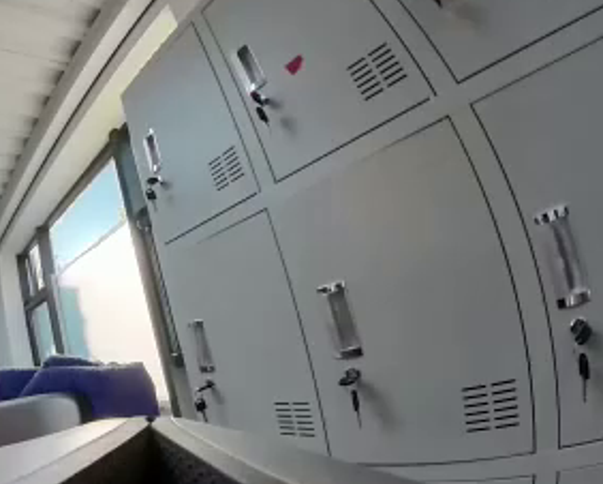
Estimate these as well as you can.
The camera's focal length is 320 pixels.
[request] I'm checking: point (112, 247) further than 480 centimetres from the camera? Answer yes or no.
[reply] no
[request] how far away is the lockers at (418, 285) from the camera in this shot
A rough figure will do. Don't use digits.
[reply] forty-four centimetres
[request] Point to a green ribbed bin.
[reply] not in this picture
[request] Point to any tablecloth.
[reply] can't see any tablecloth
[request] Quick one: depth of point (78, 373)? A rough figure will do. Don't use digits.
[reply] eleven centimetres
